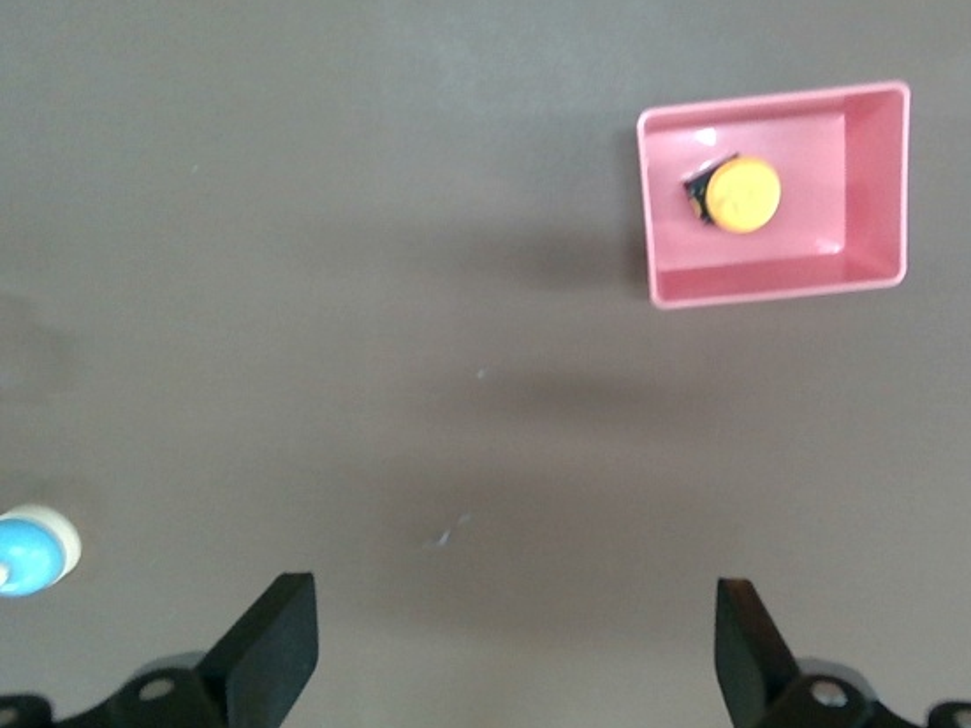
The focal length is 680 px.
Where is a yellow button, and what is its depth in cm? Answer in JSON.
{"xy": [744, 187], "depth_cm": 35.9}
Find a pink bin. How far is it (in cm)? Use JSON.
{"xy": [834, 143], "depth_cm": 42.8}
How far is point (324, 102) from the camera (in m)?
0.428
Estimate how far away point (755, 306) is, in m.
0.460
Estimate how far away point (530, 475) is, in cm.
49.5
